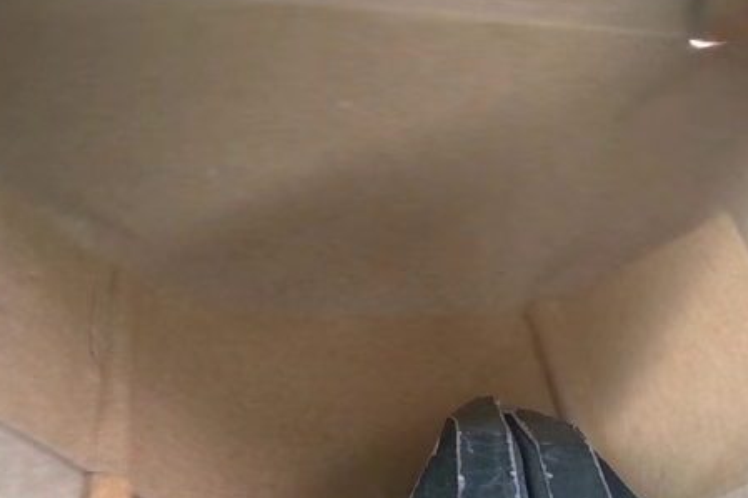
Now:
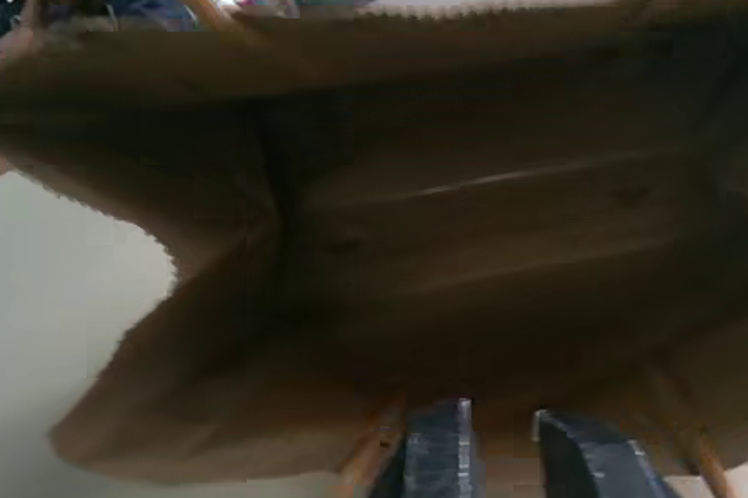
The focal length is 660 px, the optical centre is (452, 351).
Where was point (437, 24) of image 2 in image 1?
out of view
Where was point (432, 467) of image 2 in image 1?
on the gripper
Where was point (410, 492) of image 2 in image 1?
on the gripper
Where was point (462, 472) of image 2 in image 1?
on the gripper
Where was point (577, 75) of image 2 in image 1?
out of view
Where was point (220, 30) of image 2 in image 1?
out of view
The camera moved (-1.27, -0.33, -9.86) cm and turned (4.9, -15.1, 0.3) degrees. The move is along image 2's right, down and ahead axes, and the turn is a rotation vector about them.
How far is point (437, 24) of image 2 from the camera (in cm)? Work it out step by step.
Match in image 1: out of view, so can't triangulate
Estimated depth ≈ 10.3 cm
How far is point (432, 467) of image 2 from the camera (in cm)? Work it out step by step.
Match in image 1: it moves with the camera, so can't triangulate
Estimated depth ≈ 7.3 cm
